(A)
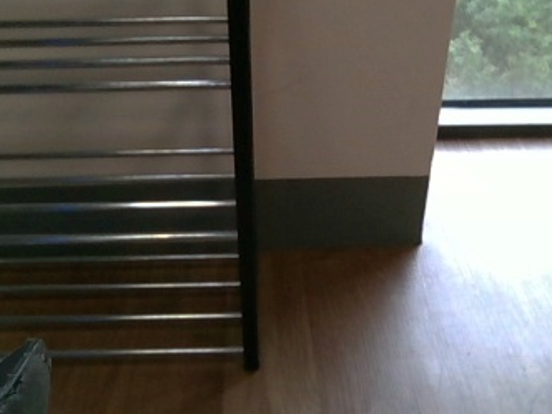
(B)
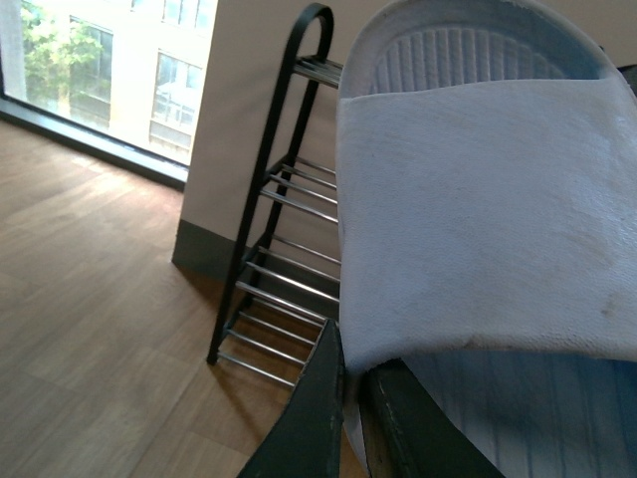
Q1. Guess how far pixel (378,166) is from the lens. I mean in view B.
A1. The z-distance from the camera to pixel (378,166) is 3.9 in.

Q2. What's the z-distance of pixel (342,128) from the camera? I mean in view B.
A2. The range from the camera to pixel (342,128) is 4.4 in.

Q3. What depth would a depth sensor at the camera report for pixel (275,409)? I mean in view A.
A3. The distance between the camera and pixel (275,409) comes out to 28.5 in.

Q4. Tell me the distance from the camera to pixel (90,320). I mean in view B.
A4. The depth at pixel (90,320) is 28.0 in.

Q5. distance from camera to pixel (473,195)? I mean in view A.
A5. Seen from the camera, pixel (473,195) lies at a depth of 43.8 in.

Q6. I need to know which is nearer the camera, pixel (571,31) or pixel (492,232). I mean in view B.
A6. In the depth comparison of pixel (571,31) and pixel (492,232), the closer one is pixel (492,232).

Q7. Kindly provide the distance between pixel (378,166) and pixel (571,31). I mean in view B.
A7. Pixel (571,31) lies at a distance from pixel (378,166) of about 3.6 in.

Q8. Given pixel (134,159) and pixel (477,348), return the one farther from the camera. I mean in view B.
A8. Between pixel (134,159) and pixel (477,348), the greater distance from the camera belongs to pixel (134,159).

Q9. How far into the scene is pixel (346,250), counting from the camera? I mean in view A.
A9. Measured from the camera, pixel (346,250) is 38.3 in away.

